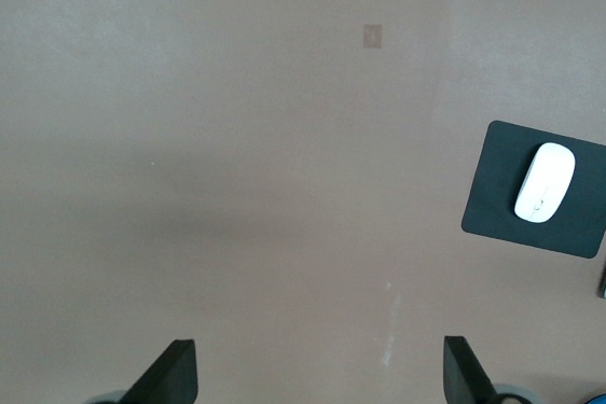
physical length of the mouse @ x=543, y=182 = 10.9 centimeters
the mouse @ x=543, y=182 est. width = 5.9 centimeters
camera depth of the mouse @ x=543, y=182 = 55.9 centimeters
